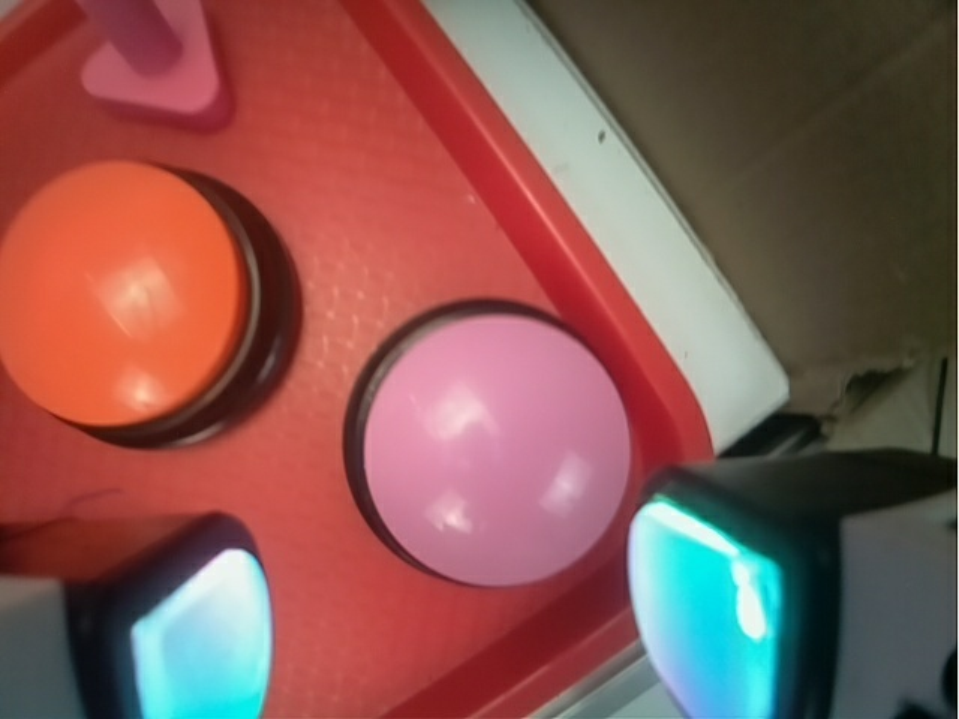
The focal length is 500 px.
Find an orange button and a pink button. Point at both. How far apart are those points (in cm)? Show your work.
Orange button: pixel (120, 292), depth ≈ 12.2 cm
Pink button: pixel (495, 441), depth ≈ 12.6 cm
Difference in the image plane ≈ 10.3 cm
Depth difference = 12.6 - 12.2 = 0.4 cm
Total distance = sqrt(difference in the image plane^2 + depth difference^2) = sqrt(10.3^2 + 0.4^2) = 10.3 cm
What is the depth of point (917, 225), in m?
0.11
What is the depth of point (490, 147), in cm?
15.2
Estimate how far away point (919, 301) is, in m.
0.12
